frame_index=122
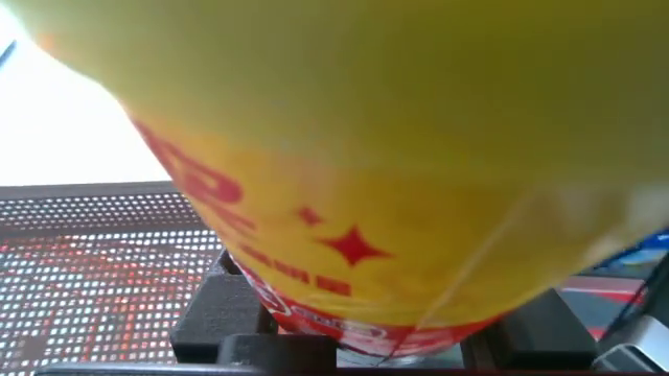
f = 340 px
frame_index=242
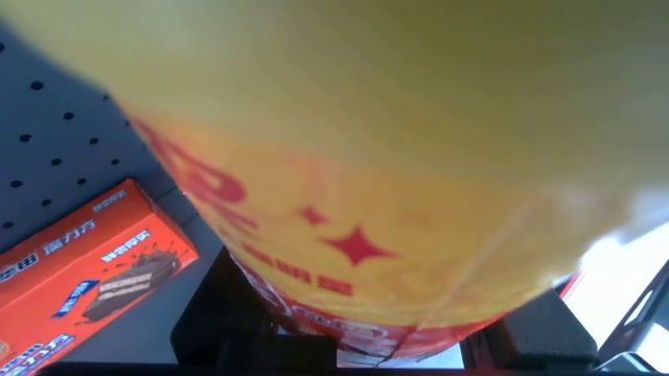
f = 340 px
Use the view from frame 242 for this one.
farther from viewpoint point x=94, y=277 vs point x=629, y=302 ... Point x=629, y=302.
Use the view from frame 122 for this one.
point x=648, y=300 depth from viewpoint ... 17.4 inches.
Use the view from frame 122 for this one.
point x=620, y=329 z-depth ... 17.0 inches.
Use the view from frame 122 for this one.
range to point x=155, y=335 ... 16.3 inches.
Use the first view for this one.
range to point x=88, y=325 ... 16.3 inches.
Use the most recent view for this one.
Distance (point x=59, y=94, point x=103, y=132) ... 1.4 inches.
